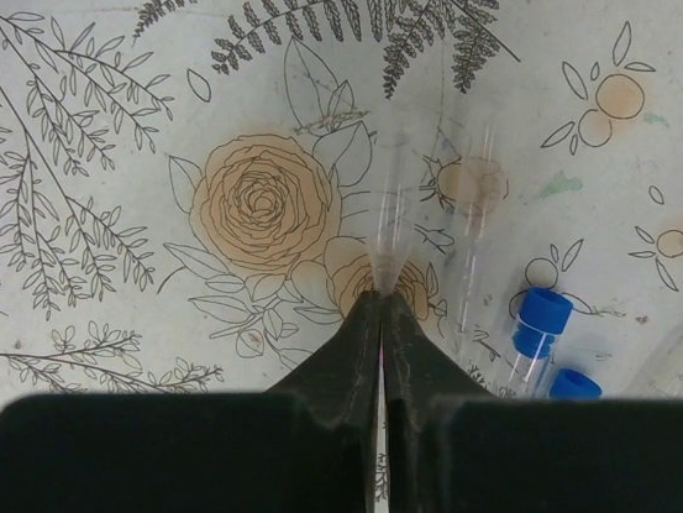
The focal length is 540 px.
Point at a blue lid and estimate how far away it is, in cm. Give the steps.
Location: (574, 387)
Edge pixels: (553, 383), (597, 383)
Size in the image = 597 - 553 = 44 px
Real size: about 1.3 cm
Depth = focal length * real size / size in the image = 540 * 1.3 / 44 = 16.0 cm
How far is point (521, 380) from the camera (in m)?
0.157
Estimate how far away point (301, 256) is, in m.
0.150
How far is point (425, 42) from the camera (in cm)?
13.6
